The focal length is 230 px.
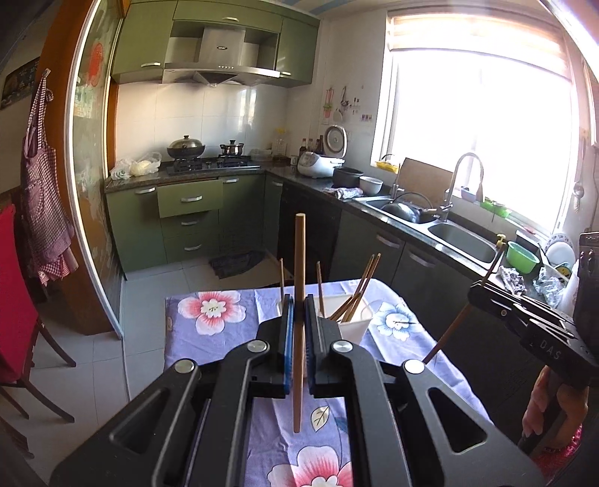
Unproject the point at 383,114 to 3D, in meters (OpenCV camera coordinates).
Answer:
(0.641, -0.985, 1.448)

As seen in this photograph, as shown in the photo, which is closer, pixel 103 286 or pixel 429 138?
pixel 103 286

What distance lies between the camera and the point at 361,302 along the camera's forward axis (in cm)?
35.7

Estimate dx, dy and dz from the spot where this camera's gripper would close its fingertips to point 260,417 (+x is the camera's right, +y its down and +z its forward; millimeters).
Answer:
(-62, 246, 166)

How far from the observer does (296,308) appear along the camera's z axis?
0.384ft

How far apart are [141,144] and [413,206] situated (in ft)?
7.192

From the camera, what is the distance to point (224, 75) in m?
1.424

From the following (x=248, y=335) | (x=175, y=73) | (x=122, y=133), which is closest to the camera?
(x=248, y=335)

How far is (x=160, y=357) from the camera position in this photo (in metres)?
1.025

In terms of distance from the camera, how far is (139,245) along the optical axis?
57.30 inches

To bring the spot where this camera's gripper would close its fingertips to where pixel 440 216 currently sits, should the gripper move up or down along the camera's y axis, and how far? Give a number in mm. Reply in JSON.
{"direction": "up", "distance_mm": 194}

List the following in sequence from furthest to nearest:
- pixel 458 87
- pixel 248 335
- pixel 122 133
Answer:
pixel 122 133 > pixel 458 87 > pixel 248 335

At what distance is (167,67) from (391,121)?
1706 millimetres

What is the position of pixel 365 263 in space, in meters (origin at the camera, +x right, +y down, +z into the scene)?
(0.334, 0.090, 1.105)

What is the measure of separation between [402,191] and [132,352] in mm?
1922

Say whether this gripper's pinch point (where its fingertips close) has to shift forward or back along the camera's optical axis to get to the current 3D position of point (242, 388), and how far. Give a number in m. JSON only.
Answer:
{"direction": "back", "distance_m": 0.072}

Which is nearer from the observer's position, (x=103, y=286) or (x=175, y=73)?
(x=103, y=286)

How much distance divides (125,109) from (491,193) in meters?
2.789

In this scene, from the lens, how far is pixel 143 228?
1418mm

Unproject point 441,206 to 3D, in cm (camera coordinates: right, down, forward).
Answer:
(75.2, -20.2, 103.1)

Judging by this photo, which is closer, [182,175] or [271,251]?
[182,175]

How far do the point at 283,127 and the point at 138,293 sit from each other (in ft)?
6.964

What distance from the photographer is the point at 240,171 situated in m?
1.662

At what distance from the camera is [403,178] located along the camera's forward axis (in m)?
1.354

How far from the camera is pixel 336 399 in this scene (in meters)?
0.341

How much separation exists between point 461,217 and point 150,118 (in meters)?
2.472

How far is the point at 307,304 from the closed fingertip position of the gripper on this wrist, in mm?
20
